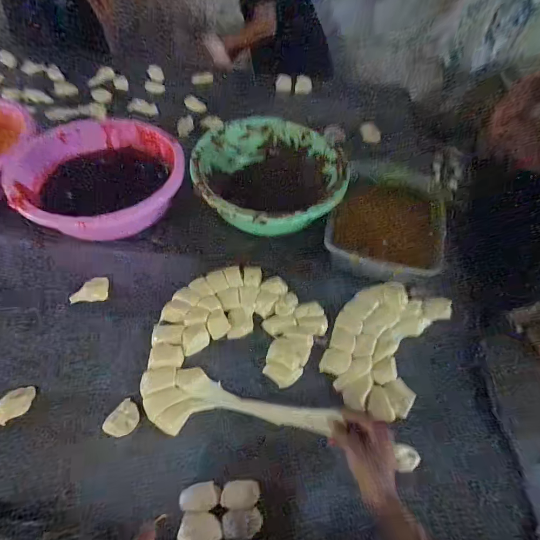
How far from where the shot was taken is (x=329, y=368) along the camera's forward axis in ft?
2.037

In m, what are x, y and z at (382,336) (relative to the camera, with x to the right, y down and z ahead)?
(0.216, 0.128, 0.651)

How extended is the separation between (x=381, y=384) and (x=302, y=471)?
20.8 cm

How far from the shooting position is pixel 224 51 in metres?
1.165

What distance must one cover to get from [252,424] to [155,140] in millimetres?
695

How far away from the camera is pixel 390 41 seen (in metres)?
2.107

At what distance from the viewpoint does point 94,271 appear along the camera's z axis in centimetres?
71.2

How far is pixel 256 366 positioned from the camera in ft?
2.036

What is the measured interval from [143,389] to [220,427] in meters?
0.149

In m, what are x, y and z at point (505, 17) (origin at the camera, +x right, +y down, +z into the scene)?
(1.121, -1.206, 1.606)

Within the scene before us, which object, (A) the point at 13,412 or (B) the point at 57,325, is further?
(B) the point at 57,325

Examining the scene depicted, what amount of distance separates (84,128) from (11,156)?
0.194 metres

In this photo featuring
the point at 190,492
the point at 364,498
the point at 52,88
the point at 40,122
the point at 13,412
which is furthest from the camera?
the point at 52,88

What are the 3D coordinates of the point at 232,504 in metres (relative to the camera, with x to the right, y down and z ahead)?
(-0.054, 0.340, 0.488)

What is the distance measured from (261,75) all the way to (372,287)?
3.041 feet

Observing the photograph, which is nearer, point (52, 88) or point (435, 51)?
point (52, 88)

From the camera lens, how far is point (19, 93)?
105.6 centimetres

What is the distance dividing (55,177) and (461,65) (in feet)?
6.994

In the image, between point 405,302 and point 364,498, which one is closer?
point 364,498

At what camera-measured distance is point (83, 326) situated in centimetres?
64.9

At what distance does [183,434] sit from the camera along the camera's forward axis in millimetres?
539

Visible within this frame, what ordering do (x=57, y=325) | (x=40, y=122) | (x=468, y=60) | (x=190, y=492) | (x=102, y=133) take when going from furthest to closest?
(x=468, y=60), (x=40, y=122), (x=102, y=133), (x=57, y=325), (x=190, y=492)

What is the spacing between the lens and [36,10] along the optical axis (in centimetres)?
113.8
